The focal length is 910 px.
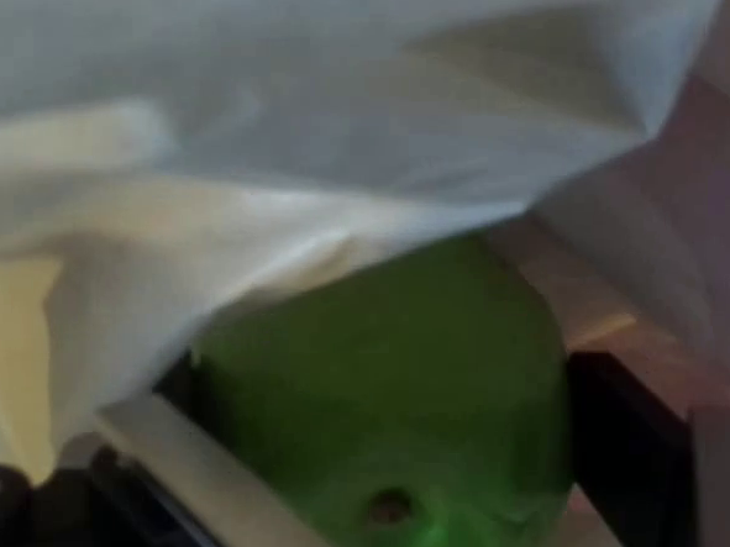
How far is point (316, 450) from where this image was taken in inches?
5.35

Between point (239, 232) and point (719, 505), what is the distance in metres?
0.08

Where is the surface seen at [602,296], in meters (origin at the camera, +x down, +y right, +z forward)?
(0.005, 0.046, 0.190)

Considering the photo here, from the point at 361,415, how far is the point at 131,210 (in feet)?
0.17

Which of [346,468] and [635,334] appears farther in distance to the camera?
[635,334]

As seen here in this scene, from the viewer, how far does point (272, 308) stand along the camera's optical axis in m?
0.15

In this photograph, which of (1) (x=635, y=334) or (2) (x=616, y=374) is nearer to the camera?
(2) (x=616, y=374)

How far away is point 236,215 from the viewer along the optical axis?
148 mm

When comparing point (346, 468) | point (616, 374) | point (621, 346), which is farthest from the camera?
point (621, 346)

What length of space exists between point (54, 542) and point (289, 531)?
0.03 meters

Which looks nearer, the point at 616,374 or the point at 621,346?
the point at 616,374

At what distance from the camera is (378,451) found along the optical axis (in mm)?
136

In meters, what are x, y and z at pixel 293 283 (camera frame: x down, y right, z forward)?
(0.002, -0.012, 0.147)

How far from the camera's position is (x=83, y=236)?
157 mm

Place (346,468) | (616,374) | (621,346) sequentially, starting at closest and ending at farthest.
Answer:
(346,468)
(616,374)
(621,346)

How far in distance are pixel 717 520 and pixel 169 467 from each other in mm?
63

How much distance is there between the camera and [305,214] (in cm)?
14.6

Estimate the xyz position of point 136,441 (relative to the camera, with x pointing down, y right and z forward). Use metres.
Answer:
(0.022, -0.030, 0.114)

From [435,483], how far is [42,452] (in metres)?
0.09

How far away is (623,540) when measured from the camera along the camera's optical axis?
0.15m

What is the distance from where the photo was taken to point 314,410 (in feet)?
0.45

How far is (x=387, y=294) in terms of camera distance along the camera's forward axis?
147mm

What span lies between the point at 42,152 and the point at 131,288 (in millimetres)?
28
